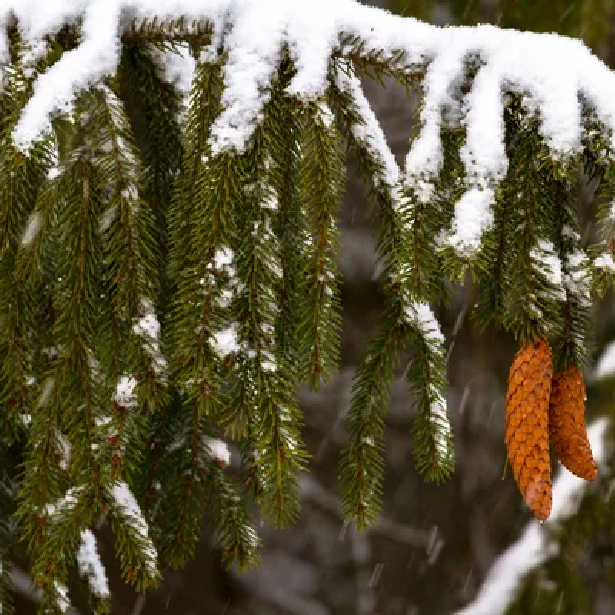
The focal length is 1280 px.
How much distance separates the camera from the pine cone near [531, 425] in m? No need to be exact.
0.86

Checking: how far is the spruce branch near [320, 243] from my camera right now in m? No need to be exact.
0.96

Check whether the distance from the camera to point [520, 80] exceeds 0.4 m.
Yes.

